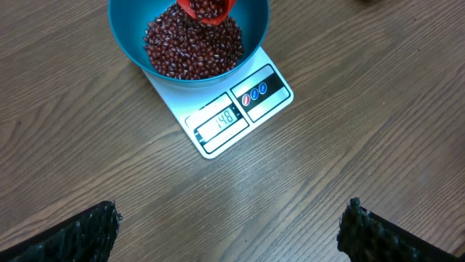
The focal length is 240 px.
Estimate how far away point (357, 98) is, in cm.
35.1
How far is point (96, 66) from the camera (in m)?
0.331
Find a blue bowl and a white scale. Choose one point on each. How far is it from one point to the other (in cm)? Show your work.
Blue bowl: at (131, 13), depth: about 27.0 cm
White scale: at (220, 110), depth: about 31.3 cm
Gap in the image plane: about 14.7 cm
Depth gap = 31.3 - 27.0 = 4.3 cm
Total distance = sqrt(gap in the image plane^2 + depth gap^2) = sqrt(14.7^2 + 4.3^2) = 15.3 cm
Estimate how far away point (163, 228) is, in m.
0.302
